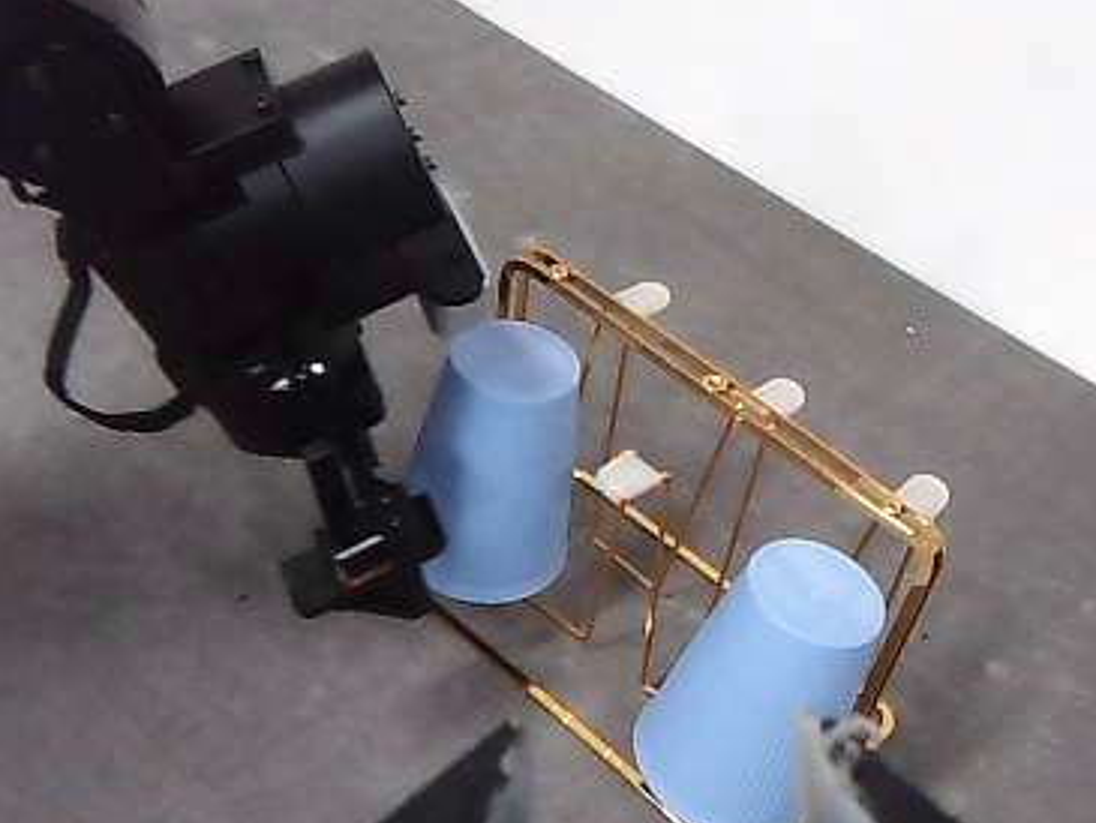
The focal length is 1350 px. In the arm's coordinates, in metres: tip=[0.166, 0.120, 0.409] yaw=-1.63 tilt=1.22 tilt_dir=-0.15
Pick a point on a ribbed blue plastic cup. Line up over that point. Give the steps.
Ribbed blue plastic cup: at (782, 650)
Where the gripper would land: below the image
Error right in the image: about 0.099 m
Error up in the image: about 0.245 m
Image right, in the arm's axes = (cos(yaw), sin(yaw)) = (cos(-1.63), sin(-1.63)) = (-0.059, -0.998)
Image up, in the arm's axes = (-sin(yaw), cos(yaw)) = (0.998, -0.059)
Move = error right * image right + error up * image up = 0.099 * (-0.059, -0.998) + 0.245 * (0.998, -0.059) = (0.239, -0.113) m
Target = tip + move = (0.166, 0.120) + (0.239, -0.113) = (0.405, 0.007) m
Distance to move = sqrt(0.239^2 + (-0.113)^2) = 0.264 m
Lined up to begin with (within 0.02 m)? 0.264 >= 0.02, so no
